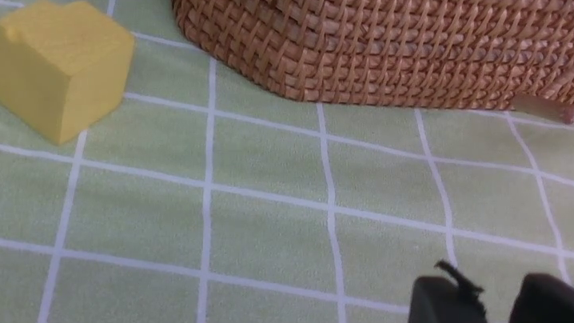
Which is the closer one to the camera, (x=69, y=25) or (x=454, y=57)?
(x=69, y=25)

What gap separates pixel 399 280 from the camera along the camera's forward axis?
261mm

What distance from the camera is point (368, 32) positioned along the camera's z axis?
0.911 ft

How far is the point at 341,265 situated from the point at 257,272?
3.3 centimetres

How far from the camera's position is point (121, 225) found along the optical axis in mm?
228

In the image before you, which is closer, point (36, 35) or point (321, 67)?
point (36, 35)

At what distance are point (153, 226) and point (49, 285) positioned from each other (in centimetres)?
4.1

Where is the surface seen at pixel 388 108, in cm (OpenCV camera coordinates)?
(4.4, -2.4, 32.4)

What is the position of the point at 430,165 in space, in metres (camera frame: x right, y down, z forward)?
(0.060, 0.001, 0.313)

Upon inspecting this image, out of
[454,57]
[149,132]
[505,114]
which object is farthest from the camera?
[505,114]

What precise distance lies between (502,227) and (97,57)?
17.7cm

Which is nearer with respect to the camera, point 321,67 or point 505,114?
point 321,67

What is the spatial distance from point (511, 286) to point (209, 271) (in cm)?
11.9

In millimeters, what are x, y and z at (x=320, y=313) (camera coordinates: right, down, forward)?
(10, 49, 237)

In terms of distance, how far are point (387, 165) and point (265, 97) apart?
5.7cm

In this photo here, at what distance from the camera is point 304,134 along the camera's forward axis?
0.962ft

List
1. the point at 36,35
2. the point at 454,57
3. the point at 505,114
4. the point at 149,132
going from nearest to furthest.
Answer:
1. the point at 36,35
2. the point at 149,132
3. the point at 454,57
4. the point at 505,114

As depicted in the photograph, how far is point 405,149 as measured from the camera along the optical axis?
0.31 meters

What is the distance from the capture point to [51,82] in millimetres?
218

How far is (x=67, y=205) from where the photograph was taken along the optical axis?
8.85 inches

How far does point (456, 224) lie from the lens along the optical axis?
0.29 m

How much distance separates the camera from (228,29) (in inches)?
11.19
